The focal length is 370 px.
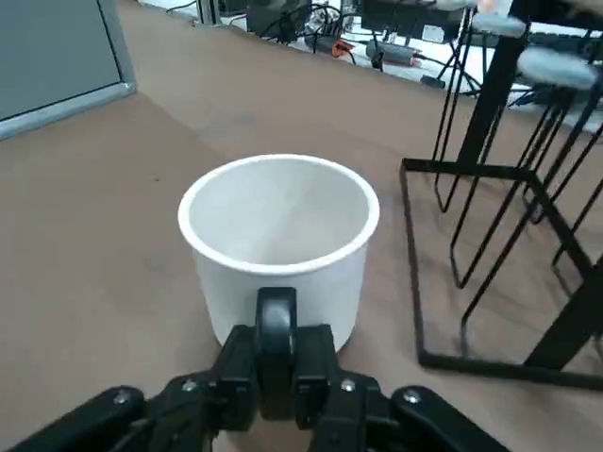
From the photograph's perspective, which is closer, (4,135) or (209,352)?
(209,352)

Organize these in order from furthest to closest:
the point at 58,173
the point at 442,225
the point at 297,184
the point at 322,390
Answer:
the point at 58,173 > the point at 442,225 > the point at 297,184 > the point at 322,390

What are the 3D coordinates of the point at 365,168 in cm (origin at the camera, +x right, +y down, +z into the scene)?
(6.7, -6.0, 38.2)

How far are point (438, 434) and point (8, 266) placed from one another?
1.016 feet

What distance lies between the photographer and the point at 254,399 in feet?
0.364

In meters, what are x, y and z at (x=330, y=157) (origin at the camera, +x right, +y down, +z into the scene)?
(0.032, -0.075, 0.399)

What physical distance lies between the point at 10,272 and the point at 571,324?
35.5 cm

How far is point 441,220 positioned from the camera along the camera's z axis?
317mm

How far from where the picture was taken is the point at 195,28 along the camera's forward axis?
0.877m

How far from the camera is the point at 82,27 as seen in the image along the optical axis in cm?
46.2

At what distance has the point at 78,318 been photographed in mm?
234

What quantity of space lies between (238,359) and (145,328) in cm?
13.8

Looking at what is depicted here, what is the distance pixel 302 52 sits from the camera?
72.7cm

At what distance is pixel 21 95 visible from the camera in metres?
0.431

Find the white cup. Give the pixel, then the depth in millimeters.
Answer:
(277,226), 215 millimeters

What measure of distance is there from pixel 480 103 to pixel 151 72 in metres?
0.531

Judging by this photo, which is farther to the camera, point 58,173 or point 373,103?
point 373,103

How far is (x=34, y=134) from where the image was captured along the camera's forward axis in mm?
436
